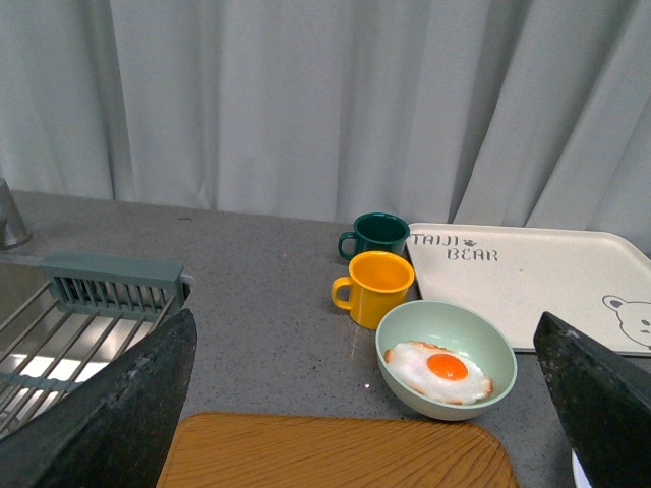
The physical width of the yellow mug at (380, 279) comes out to 73mm.
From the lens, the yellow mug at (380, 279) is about 505mm away.
